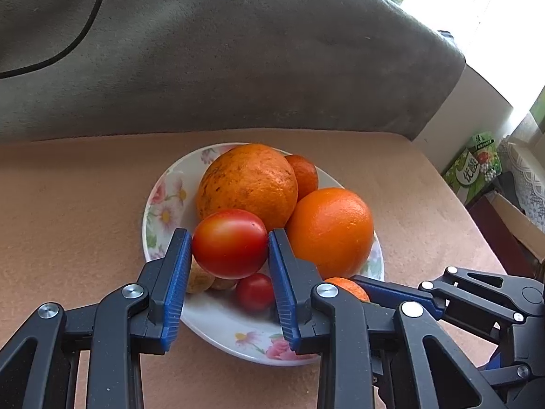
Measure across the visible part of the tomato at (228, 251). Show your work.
Physical span ≈ 3.0 cm
Endpoints: (227, 279), (232, 209)
Span in the image = sqrt((232 - 227)^2 + (279 - 209)^2) = 70 px
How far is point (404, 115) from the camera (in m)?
0.373
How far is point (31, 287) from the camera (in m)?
0.135
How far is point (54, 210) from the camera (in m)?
0.178
